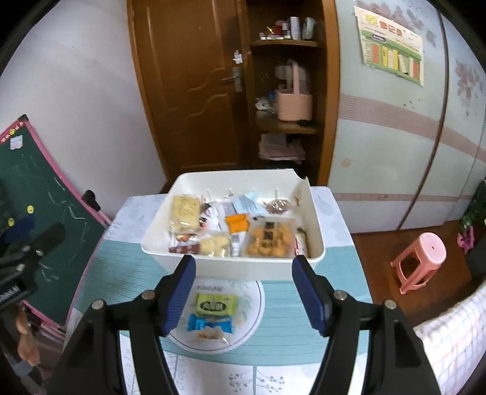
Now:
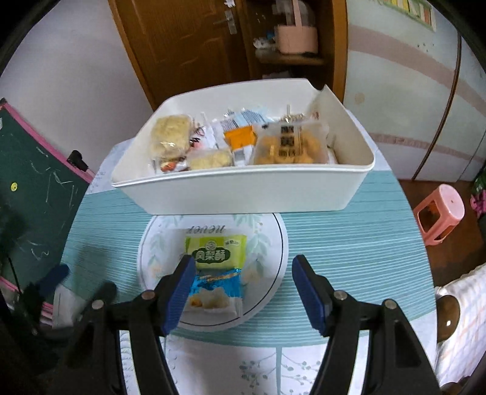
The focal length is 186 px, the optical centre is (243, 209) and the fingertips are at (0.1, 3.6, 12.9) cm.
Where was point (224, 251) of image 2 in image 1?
[222, 304]
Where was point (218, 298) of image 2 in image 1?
[217, 332]
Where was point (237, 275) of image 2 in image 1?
[230, 319]
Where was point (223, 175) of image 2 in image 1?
[223, 261]
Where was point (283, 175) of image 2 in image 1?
[263, 264]
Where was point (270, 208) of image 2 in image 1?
[254, 278]
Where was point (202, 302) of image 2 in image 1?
[206, 335]
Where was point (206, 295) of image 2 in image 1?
[209, 330]
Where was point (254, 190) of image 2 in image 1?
[243, 269]
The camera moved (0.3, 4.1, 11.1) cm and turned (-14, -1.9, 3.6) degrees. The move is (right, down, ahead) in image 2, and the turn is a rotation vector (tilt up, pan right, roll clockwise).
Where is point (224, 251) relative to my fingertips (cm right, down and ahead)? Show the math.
In image 1: (222, 304)
Lens distortion: too large to triangulate
Depth ≈ 19.3 cm
Right of the camera ≈ -2.1 cm
Down from the camera ≈ 4.5 cm
Offset = (right, down, depth) - fingertips = (-2.1, 4.5, 19.3) - (0.1, 3.6, 12.9) = (-2.2, 0.9, 6.4) cm
Between the fingers? no
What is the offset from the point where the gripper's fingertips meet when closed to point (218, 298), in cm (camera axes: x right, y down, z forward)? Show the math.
In image 1: (217, 332)
Lens distortion: too large to triangulate
Depth ≈ 16.2 cm
Right of the camera ≈ -2.4 cm
Down from the camera ≈ 8.5 cm
Offset = (right, down, depth) - fingertips = (-2.4, 8.5, 16.2) - (0.1, 3.6, 12.9) = (-2.5, 4.9, 3.3) cm
Between the fingers? no
